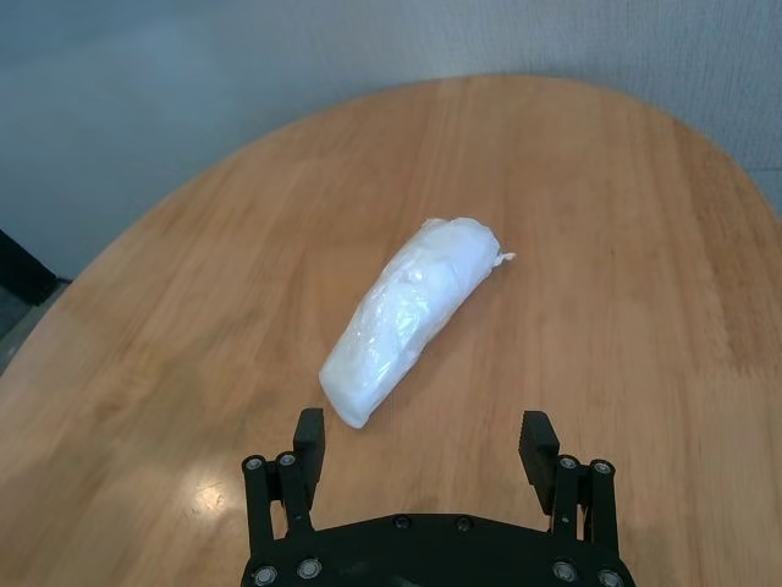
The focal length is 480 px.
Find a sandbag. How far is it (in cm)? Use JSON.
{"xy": [411, 318], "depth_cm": 25.8}
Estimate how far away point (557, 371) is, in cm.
24.5
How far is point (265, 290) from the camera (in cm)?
37.7
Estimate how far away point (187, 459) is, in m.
0.293
